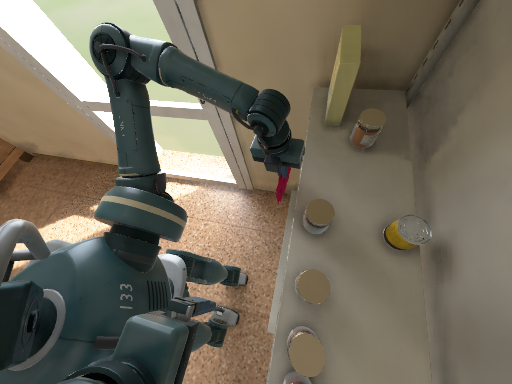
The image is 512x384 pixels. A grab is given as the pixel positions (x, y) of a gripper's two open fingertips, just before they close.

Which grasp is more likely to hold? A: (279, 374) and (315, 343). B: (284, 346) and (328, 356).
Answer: B

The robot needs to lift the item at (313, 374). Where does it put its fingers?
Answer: [[284, 357], [326, 342]]

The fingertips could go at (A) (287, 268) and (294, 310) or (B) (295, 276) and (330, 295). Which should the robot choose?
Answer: B

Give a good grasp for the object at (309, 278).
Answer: [[308, 265], [316, 308]]

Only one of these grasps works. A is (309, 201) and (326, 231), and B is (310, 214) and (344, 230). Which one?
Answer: A

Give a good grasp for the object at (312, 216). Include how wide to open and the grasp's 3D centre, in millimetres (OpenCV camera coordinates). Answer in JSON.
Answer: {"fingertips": [[302, 208], [335, 223]], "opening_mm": 88, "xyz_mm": [159, 60, 521]}

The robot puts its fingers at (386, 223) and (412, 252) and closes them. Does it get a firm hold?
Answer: Yes

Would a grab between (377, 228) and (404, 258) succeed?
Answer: No

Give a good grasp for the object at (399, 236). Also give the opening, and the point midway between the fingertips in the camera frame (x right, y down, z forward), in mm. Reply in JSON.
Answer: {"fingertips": [[394, 216], [420, 250]], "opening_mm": 90, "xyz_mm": [359, 97, 486]}

